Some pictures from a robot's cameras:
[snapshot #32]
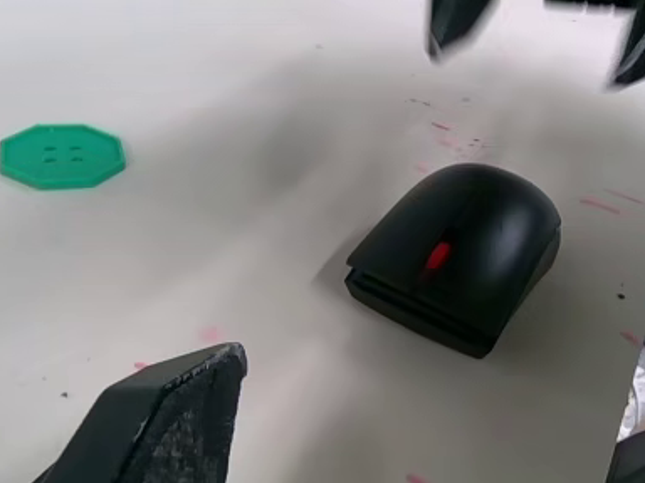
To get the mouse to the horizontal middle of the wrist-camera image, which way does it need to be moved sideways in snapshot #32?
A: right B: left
B
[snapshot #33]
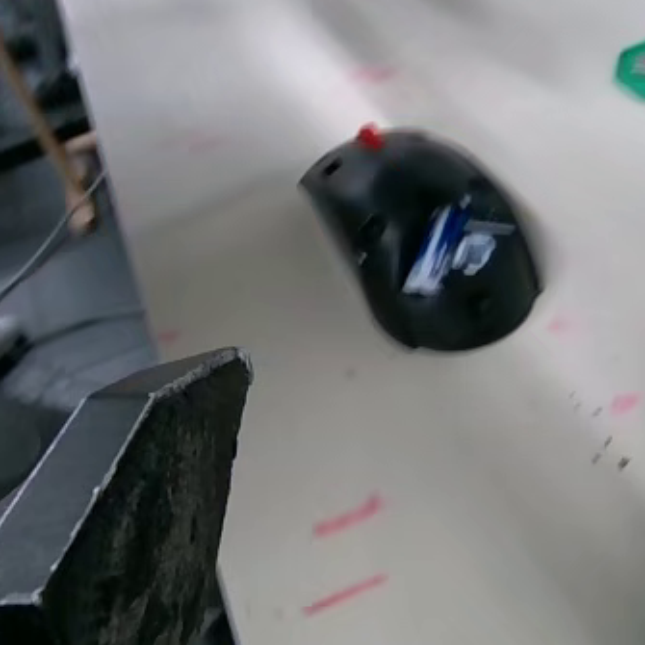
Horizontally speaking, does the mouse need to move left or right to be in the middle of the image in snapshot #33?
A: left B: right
A
